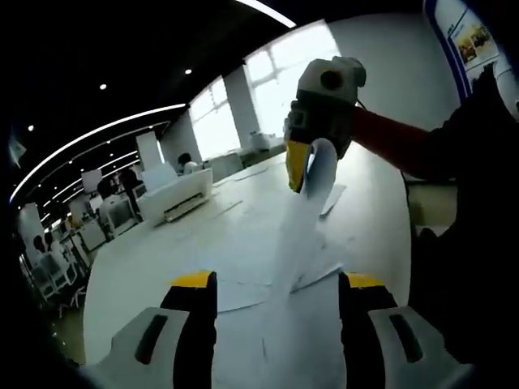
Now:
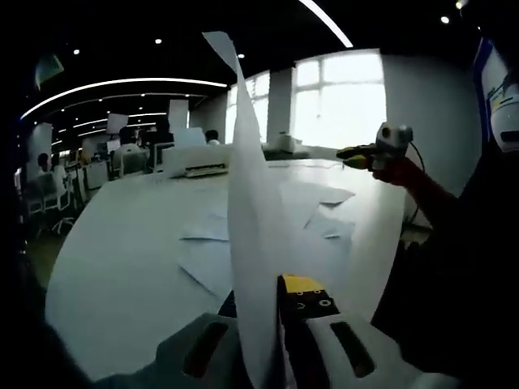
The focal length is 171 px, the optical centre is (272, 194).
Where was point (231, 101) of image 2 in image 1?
[194, 117]
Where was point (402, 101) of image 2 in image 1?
[362, 63]
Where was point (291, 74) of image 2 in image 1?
[244, 72]
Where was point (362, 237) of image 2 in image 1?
[368, 257]
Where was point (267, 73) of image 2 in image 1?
[220, 79]
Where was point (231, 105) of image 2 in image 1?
[196, 121]
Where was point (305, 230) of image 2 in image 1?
[300, 270]
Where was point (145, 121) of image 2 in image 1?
[120, 164]
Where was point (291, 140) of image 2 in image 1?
[264, 137]
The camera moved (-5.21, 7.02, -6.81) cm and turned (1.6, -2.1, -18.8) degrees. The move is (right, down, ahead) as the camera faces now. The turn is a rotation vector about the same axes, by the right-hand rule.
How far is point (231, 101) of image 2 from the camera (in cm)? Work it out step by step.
Same point in image 1: (194, 117)
Lens distortion: too large to triangulate
Depth ≈ 418.7 cm
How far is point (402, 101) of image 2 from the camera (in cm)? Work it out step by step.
Same point in image 1: (362, 63)
Lens distortion: too large to triangulate
Depth ≈ 157.6 cm
